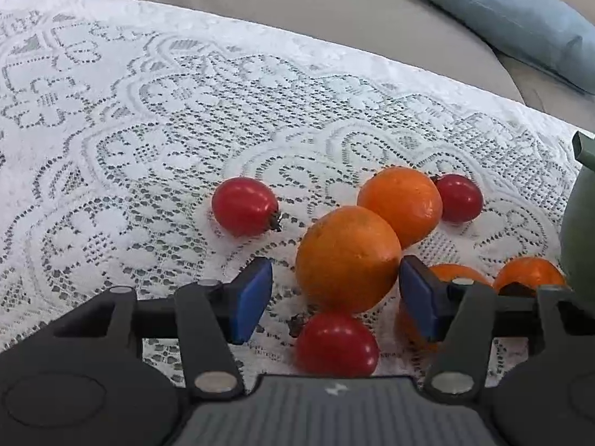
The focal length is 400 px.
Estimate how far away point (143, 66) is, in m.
0.285
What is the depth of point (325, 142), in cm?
27.9
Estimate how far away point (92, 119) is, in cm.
22.1
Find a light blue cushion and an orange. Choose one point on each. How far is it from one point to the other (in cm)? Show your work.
Light blue cushion: at (517, 19), depth ≈ 63.2 cm
Orange: at (401, 194), depth ≈ 19.4 cm
Gap in the image plane ≈ 40.5 cm
Depth gap = 63.2 - 19.4 = 43.8 cm
Straight-line distance = √(gap in the image plane² + depth gap²) = √(40.5² + 43.8²) = 59.7 cm
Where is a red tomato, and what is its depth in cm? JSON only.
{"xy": [334, 346], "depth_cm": 13.8}
